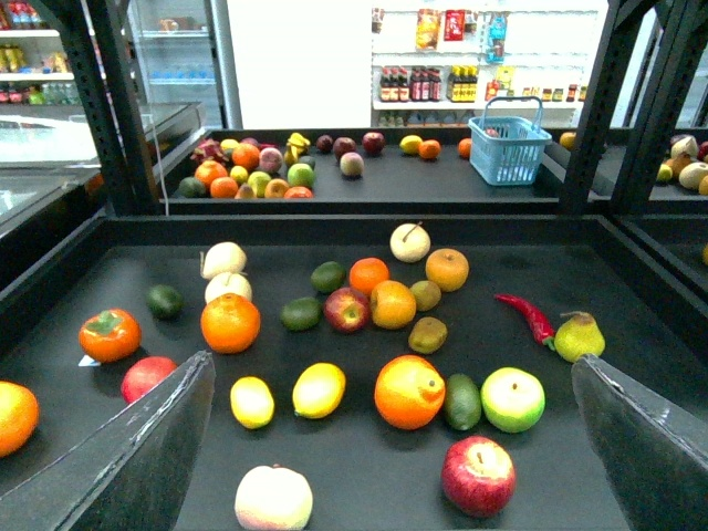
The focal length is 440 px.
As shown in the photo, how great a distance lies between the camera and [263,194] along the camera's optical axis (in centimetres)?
125.5

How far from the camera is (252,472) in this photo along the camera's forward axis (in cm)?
47.9

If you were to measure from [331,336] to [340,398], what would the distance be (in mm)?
156

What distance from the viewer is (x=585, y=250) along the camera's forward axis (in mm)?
1003

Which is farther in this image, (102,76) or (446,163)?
(446,163)

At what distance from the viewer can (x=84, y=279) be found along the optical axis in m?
0.917

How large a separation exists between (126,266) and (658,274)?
107.3 cm

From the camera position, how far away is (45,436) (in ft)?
1.935

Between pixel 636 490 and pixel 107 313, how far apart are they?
76.0 centimetres

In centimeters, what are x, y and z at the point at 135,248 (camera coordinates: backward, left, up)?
(-102.3, 51.0, 5.3)

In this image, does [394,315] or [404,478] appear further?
[394,315]

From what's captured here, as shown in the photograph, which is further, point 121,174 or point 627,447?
point 121,174

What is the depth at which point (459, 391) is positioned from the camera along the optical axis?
593 millimetres

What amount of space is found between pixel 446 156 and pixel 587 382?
161.9 centimetres

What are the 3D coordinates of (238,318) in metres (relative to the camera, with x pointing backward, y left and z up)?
(-0.699, 0.184, -0.075)

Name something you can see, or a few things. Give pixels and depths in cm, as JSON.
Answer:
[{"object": "lemon", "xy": [319, 389], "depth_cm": 59.9}]

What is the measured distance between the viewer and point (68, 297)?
2.834ft

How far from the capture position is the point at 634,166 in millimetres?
990
